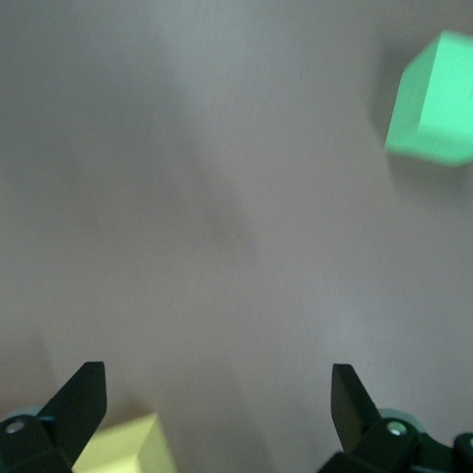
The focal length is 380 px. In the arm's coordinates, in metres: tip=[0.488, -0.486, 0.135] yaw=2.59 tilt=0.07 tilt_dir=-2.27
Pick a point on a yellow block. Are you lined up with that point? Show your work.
Yellow block: pixel (131, 447)
Where the gripper would land: (228, 315)
Error right in the image ≈ -0.069 m
Error up in the image ≈ -0.084 m
Image right, in the arm's axes = (cos(yaw), sin(yaw)) = (cos(2.59), sin(2.59)) = (-0.852, 0.524)
Image up, in the arm's axes = (-sin(yaw), cos(yaw)) = (-0.524, -0.852)
Move = error right × image right + error up × image up = -0.069 × (-0.852, 0.524) + (-0.084) × (-0.524, -0.852) = (0.103, 0.035) m
Goal = tip + move = (0.488, -0.486) + (0.103, 0.035) = (0.591, -0.451) m
Length of the move = √(0.103² + 0.035²) = 0.109 m
Lined up (within 0.02 m)? 0.109 ≥ 0.02, so no
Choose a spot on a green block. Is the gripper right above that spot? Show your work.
Green block: pixel (459, 91)
Where the gripper would land: (228, 315)
Error right in the image ≈ 0.155 m
Error up in the image ≈ 0.155 m
Image right, in the arm's axes = (cos(yaw), sin(yaw)) = (cos(2.59), sin(2.59)) = (-0.852, 0.524)
Image up, in the arm's axes = (-sin(yaw), cos(yaw)) = (-0.524, -0.852)
Move = error right × image right + error up × image up = 0.155 × (-0.852, 0.524) + 0.155 × (-0.524, -0.852) = (-0.213, -0.051) m
Goal = tip + move = (0.488, -0.486) + (-0.213, -0.051) = (0.275, -0.537) m
Length of the move = √((-0.213)² + (-0.051)²) = 0.219 m
Lined up (within 0.02 m)? 0.219 ≥ 0.02, so no
